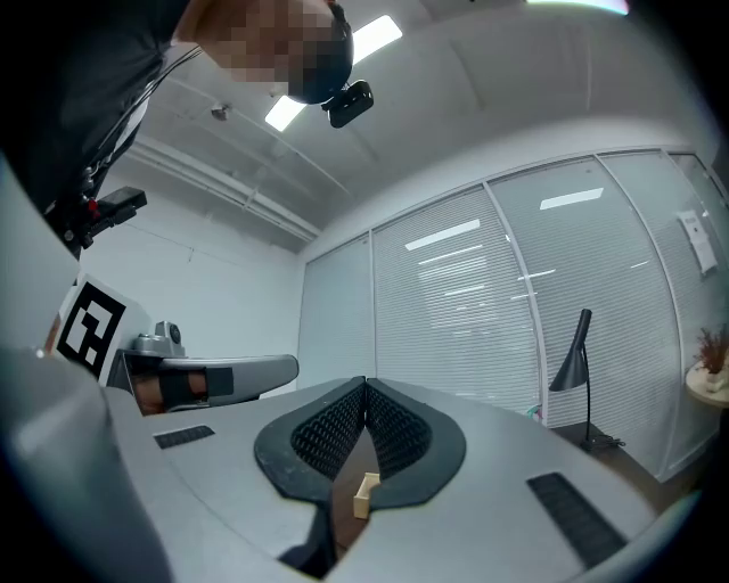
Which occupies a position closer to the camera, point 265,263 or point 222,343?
point 222,343

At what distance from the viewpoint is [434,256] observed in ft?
3.86

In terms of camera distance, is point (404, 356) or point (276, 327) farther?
point (276, 327)

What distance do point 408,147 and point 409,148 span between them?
3.3 centimetres

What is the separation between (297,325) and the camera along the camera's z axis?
1983 mm

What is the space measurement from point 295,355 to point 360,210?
5.931ft

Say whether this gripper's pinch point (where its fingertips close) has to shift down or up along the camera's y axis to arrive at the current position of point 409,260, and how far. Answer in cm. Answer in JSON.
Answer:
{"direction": "up", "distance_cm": 30.3}

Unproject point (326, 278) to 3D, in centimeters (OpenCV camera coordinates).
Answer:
(-44.1, -15.5, 184.3)

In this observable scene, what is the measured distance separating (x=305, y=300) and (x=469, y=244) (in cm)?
174.1

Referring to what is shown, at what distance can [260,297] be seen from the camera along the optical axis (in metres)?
1.76

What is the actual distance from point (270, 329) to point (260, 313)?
0.686 ft

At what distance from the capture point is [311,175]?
208.4 cm

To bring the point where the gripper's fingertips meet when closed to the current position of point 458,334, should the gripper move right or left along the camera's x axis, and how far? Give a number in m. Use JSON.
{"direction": "right", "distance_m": 0.559}

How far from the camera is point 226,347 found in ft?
4.50

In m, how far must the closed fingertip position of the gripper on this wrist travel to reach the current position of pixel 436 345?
1.05

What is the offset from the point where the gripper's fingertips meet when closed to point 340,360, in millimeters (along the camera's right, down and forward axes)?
(-230, 544, 1347)

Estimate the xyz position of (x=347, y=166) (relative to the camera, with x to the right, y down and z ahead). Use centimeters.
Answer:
(-25.1, -167.1, 198.8)

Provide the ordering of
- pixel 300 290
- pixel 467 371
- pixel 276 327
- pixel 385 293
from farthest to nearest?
pixel 300 290
pixel 276 327
pixel 385 293
pixel 467 371

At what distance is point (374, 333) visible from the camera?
1315 mm

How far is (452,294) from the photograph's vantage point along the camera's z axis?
1.04 meters

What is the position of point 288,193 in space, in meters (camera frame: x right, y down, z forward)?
(-1.109, -1.417, 2.132)

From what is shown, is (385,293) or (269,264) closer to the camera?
(385,293)

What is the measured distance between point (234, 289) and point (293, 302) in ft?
2.31

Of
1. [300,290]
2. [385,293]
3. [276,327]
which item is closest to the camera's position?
[385,293]

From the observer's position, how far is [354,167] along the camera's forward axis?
6.582 feet

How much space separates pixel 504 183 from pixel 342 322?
1.75m

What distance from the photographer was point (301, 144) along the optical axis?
1.63m
